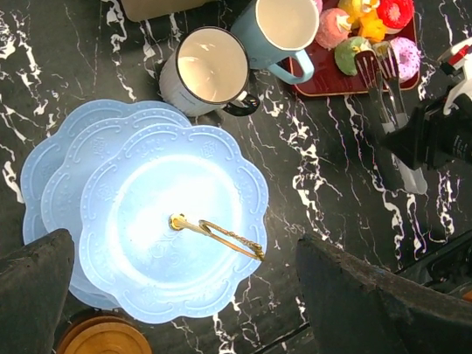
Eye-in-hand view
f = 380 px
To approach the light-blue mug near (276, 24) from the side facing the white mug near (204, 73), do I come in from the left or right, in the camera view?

left

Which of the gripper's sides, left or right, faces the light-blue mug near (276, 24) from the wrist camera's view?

right

